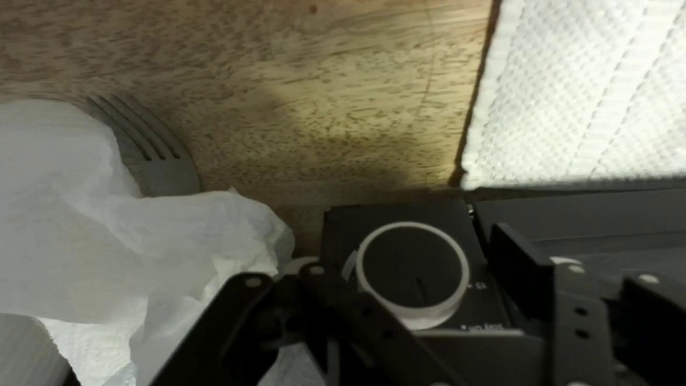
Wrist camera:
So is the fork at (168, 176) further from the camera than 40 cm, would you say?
no

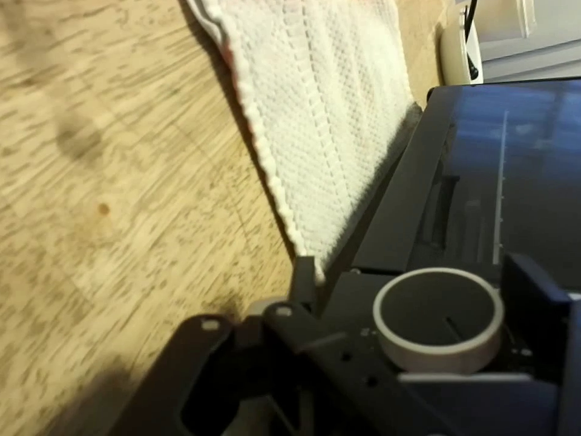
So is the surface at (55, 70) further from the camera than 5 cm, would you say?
yes

